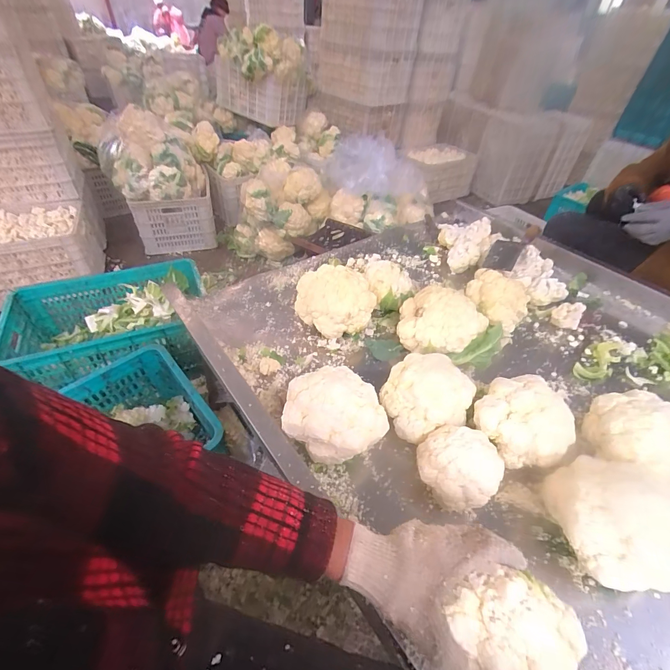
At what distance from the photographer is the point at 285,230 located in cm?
152.0

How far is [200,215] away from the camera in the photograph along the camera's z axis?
1.623 meters

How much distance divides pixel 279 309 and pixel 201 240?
1.075 meters

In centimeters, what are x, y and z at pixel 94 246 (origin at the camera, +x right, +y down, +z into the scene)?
(-107.9, -39.6, 154.3)

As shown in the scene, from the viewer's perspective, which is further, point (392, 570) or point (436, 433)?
point (436, 433)

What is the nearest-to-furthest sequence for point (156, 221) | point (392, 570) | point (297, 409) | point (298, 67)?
point (392, 570), point (297, 409), point (156, 221), point (298, 67)

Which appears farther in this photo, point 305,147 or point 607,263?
point 305,147

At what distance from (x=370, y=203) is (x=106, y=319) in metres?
1.044

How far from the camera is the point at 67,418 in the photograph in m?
0.237

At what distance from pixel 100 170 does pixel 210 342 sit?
5.411 ft

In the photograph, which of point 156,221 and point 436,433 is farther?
point 156,221

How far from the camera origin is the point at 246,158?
1.807 meters

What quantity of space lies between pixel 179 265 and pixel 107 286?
0.227 meters

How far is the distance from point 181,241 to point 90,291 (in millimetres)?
660

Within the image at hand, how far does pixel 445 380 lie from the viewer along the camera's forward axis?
556mm

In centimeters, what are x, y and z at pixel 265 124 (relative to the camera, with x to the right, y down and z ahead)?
(-44.0, -133.4, 217.5)

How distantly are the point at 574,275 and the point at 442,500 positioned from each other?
838 millimetres

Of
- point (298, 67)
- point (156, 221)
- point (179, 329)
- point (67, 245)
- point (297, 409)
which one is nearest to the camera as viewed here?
point (297, 409)

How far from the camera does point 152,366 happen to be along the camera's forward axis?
0.869m

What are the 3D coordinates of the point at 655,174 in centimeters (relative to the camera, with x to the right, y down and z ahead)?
(94.7, -47.4, 101.7)

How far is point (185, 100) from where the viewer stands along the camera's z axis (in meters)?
2.172

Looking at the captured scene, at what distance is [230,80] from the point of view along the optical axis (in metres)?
2.152

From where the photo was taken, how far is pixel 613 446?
21.60 inches
